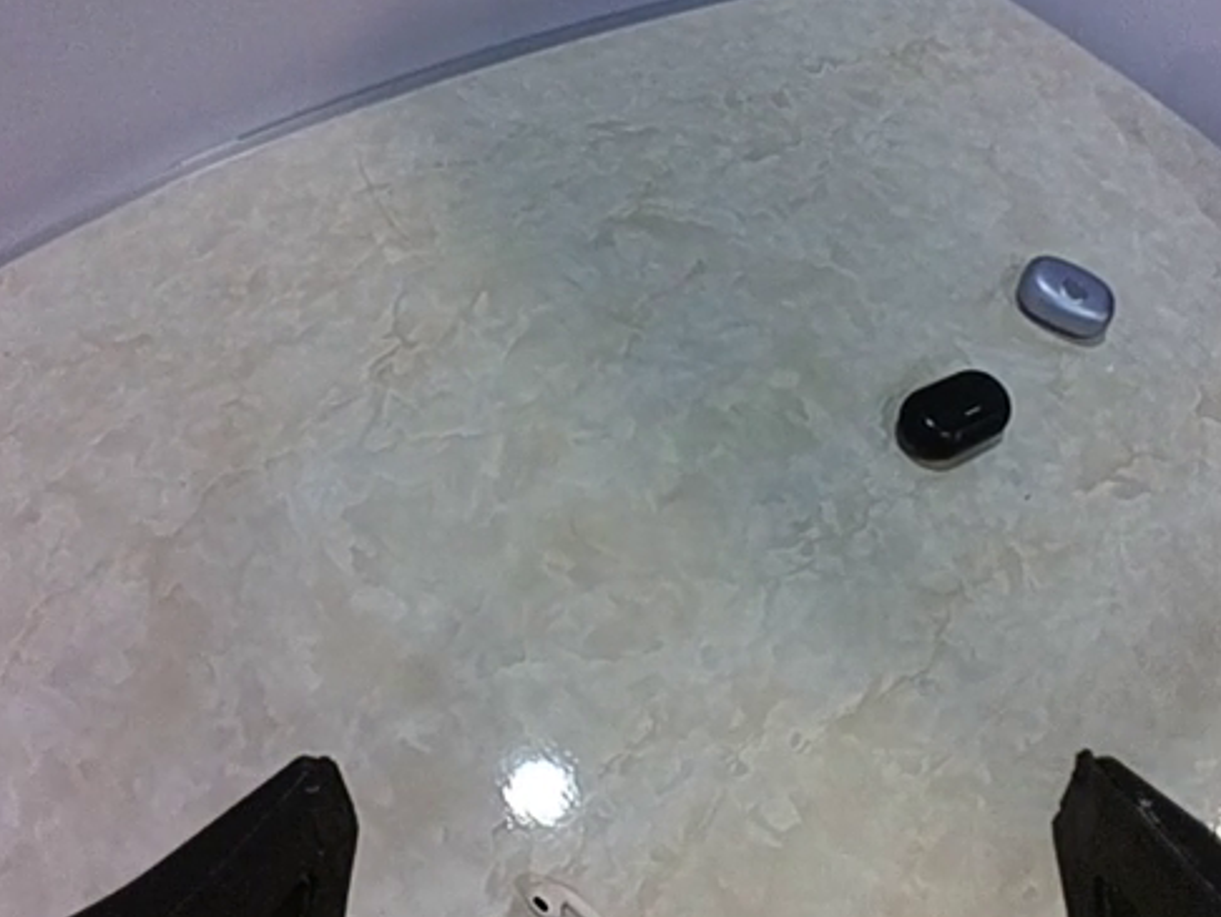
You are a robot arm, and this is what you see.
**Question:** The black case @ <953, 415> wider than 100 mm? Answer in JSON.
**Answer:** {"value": false}

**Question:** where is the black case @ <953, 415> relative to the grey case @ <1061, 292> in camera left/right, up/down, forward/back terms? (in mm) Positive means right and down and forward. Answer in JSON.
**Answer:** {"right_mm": -90, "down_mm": 71, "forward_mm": -67}

